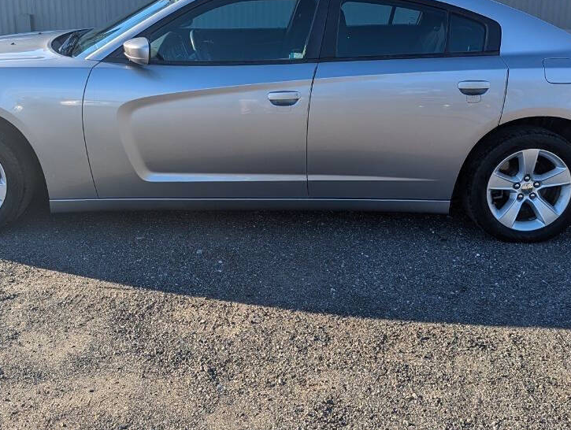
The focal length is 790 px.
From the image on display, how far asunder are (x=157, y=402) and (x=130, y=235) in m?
1.82

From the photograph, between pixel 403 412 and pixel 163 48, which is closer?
pixel 403 412

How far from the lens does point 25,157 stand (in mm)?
4580

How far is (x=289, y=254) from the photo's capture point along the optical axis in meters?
4.60

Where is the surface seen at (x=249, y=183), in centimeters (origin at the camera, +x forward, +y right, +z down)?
(460, -21, -18)

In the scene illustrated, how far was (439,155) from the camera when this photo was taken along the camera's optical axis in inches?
181

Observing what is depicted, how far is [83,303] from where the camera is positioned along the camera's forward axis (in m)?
3.97

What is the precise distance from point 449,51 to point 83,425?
291cm

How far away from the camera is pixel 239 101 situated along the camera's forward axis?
14.5 feet

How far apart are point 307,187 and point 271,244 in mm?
416

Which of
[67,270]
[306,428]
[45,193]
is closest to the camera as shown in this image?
[306,428]

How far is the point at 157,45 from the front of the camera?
451 centimetres

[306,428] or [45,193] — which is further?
[45,193]

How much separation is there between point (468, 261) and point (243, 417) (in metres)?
1.96

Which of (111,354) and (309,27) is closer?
(111,354)

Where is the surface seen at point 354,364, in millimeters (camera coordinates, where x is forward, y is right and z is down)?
(3467, 297, 638)

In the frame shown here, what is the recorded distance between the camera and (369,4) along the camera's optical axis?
15.2ft

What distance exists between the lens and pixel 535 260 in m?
4.60

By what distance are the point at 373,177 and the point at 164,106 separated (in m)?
1.27

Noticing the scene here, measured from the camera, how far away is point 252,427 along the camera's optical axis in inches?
119

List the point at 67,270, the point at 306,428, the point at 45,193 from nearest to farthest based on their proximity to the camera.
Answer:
the point at 306,428
the point at 67,270
the point at 45,193

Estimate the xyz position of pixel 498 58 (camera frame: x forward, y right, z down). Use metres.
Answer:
(4.57, 1.24, -0.91)

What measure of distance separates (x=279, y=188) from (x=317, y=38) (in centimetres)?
90
